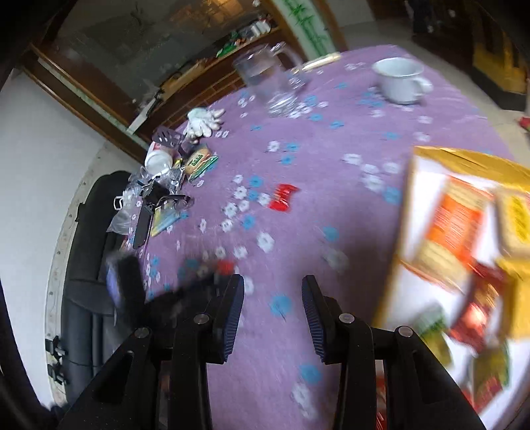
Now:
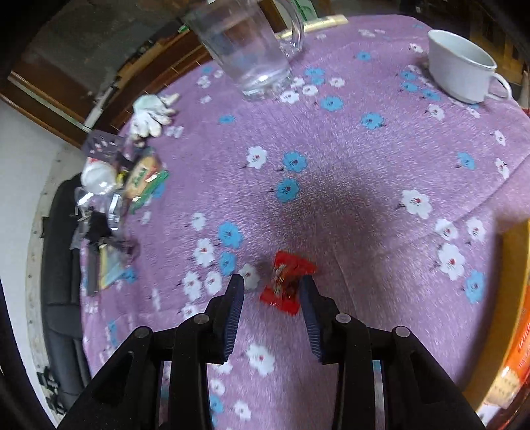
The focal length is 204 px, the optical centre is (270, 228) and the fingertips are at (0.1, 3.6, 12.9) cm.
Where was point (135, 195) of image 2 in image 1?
[192, 171]
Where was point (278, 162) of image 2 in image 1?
[285, 147]
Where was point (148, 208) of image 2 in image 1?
[202, 178]
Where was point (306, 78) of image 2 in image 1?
[306, 102]
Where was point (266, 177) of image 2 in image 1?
[277, 155]
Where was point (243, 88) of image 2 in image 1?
[268, 109]
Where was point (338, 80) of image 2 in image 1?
[324, 103]
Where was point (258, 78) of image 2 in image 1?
[277, 103]
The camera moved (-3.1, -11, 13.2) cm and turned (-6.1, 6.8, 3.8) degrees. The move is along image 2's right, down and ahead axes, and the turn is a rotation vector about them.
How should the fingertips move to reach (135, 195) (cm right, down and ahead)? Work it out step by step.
Match in image 1: (192, 171)
Lens distortion: large, but it has little effect on this depth
With the camera's turn undone = (192, 171) rotated by (6.1, -6.8, -3.8) degrees = (154, 149)
Disparity in y = 149 − 195 = -46 px
Pixels from centre = 149 − 228 = -79 px
Depth = (focal length × move down − pixels from centre × move ahead) / disparity = (204 × (-11) − (-79) × 13.2) / (-46) = (-2244 − (-1042.8)) / (-46) = -1201.2 / (-46) = 26.1 cm
Right of the camera ≈ -20.8 cm
Down from the camera ≈ -5.0 cm
Offset = (right, down, depth) − fingertips = (-20.8, -5.0, 26.1) − (0.1, 3.6, 12.9) = (-20.9, -8.6, 13.2) cm
Between the fingers? no
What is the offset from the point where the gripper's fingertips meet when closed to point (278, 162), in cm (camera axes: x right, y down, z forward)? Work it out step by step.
Match in image 1: (285, 147)
Lens distortion: too large to triangulate
Estimated depth ≈ 18.1 cm
Right of the camera ≈ 0.7 cm
Down from the camera ≈ -6.1 cm
Offset = (right, down, depth) − fingertips = (0.7, -6.1, 18.1) − (0.1, 3.6, 12.9) = (0.6, -9.7, 5.2) cm
Between the fingers? no
